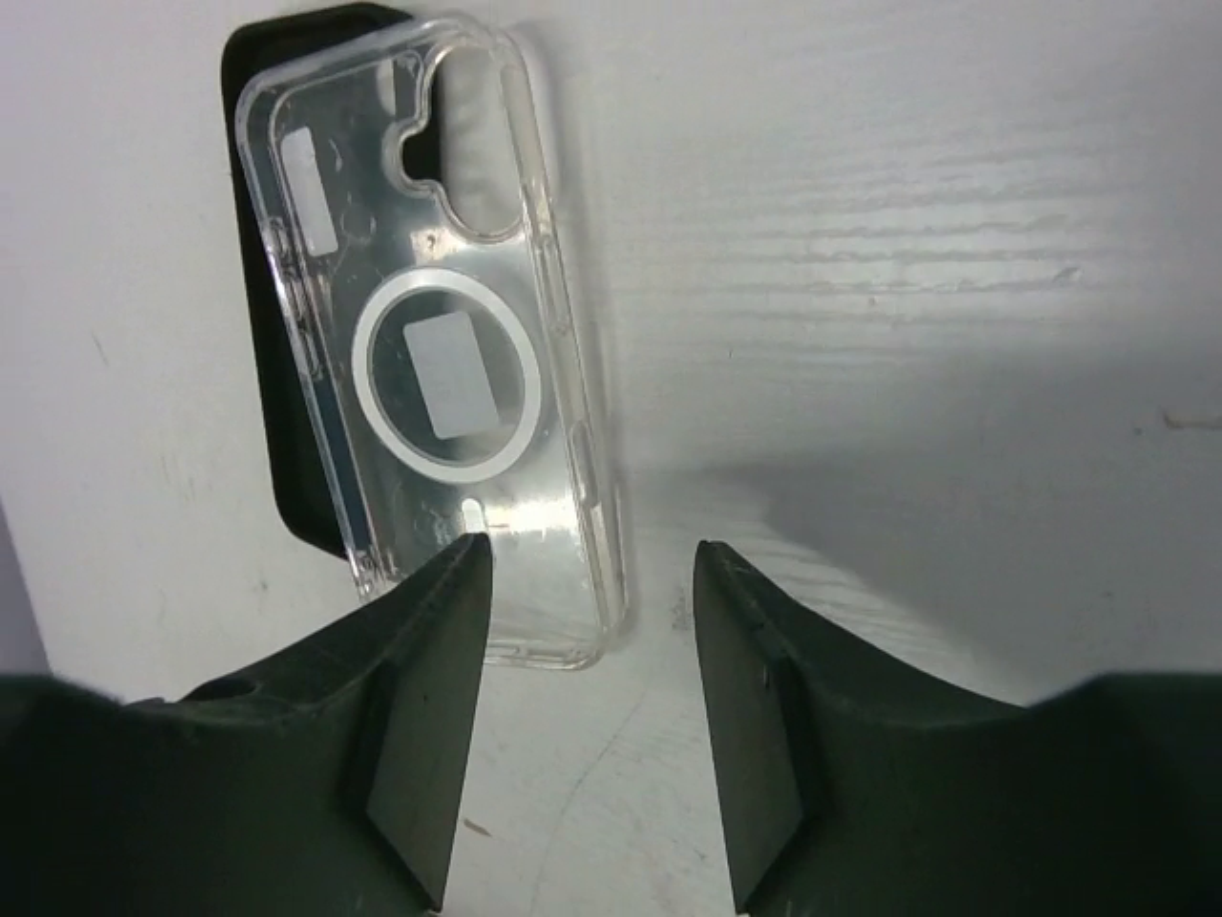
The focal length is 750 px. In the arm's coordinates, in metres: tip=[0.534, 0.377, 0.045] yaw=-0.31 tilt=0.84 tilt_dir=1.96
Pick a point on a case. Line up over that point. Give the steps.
Case: at (430, 325)
Spot straight below the gripper: (668, 511)
Error right in the picture ~ -0.071 m
Error up in the picture ~ 0.038 m
Picture right, in the arm's axes = (cos(yaw), sin(yaw)) = (cos(-0.31), sin(-0.31)) = (0.952, -0.305)
Picture up, in the arm's axes = (-sin(yaw), cos(yaw)) = (0.305, 0.952)
Move = error right * picture right + error up * picture up = -0.071 * (0.952, -0.305) + 0.038 * (0.305, 0.952) = (-0.056, 0.058) m
New position = tip + move = (0.534, 0.377) + (-0.056, 0.058) = (0.478, 0.435) m
Distance to move = sqrt((-0.056)**2 + 0.058**2) = 0.081 m
Already lined up (within 0.02 m)? 0.081 >= 0.02, so no
